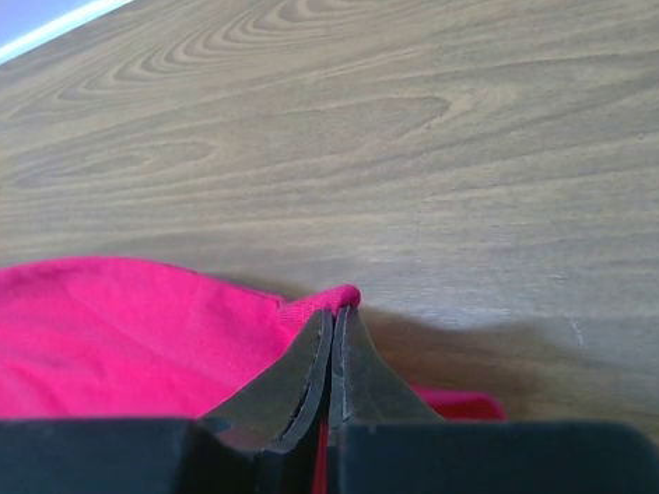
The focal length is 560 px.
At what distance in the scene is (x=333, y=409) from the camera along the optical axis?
0.083 metres

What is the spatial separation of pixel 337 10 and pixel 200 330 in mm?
177

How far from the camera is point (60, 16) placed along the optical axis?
52.3 cm

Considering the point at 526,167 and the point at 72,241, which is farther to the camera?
the point at 72,241

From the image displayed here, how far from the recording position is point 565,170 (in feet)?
0.618

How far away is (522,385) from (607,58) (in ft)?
0.386

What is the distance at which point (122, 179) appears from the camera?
0.379m

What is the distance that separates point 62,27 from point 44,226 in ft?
0.656

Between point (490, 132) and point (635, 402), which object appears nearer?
point (635, 402)

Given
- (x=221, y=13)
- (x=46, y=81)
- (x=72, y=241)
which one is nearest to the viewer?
(x=221, y=13)

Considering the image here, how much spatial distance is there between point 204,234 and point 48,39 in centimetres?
35.0

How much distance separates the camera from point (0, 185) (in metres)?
0.519

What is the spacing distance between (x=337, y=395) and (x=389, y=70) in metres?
0.195

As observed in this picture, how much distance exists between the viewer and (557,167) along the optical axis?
7.51 inches

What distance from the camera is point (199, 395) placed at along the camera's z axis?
27.0 cm

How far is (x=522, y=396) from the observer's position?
18.0 cm

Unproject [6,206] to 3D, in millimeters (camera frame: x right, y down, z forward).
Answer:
(-284, -36, 498)

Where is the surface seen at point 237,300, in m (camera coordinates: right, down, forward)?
(-0.045, 0.026, 0.274)

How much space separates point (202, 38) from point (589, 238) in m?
0.279

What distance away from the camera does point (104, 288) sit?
343mm

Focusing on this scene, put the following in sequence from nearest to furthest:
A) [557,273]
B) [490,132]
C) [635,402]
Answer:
[635,402] → [557,273] → [490,132]

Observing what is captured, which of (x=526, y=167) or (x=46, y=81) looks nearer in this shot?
(x=526, y=167)

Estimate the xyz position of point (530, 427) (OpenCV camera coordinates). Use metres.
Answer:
(0.012, 0.011, 0.033)
